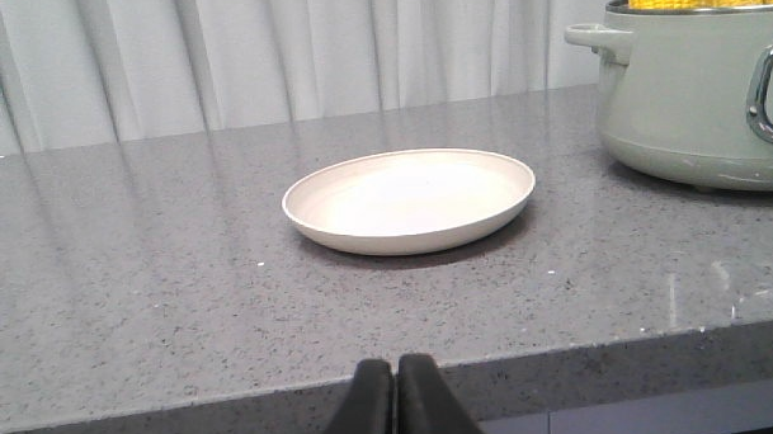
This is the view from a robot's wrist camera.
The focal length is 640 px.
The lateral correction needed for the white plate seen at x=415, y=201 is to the right.
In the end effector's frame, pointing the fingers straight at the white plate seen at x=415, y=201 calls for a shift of 2.6 cm right and 9.0 cm down.
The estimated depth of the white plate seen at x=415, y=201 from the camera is 52.8 cm.
